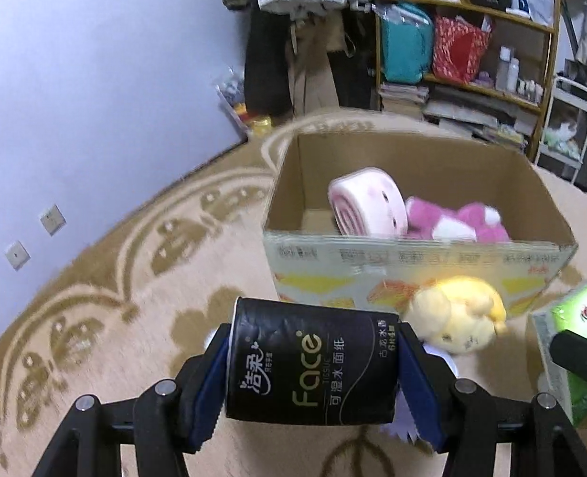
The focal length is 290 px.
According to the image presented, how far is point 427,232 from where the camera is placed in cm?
26.7

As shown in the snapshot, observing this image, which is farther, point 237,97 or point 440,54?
point 237,97

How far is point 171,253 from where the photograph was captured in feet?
1.161

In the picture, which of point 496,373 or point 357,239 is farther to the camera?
point 496,373

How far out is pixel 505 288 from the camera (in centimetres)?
19.2

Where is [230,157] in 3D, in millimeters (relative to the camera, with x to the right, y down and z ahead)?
(-116, -148, 519)

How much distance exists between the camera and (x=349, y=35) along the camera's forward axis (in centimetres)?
104.1

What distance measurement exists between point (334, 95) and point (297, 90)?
0.499ft

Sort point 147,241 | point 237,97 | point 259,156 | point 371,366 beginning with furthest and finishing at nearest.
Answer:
point 237,97 → point 259,156 → point 147,241 → point 371,366

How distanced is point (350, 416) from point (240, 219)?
0.303m

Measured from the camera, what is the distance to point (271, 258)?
0.654 ft

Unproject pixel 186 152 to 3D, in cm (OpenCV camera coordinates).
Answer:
(-47.5, -38.1, 120.2)

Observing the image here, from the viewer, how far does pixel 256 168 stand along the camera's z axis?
47.8cm

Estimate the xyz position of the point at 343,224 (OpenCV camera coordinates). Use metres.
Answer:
(0.049, -0.014, 0.287)

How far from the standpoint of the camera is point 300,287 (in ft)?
0.730

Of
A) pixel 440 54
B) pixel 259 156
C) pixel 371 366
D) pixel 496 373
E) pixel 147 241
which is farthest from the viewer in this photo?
pixel 440 54

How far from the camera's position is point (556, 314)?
100 millimetres

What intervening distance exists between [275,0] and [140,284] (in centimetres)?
86.3

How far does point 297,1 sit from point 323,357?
0.987 metres

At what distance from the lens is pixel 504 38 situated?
0.745m

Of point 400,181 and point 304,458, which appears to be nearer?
point 304,458

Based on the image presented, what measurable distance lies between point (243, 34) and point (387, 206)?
1.289m

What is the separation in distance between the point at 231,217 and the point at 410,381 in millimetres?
322
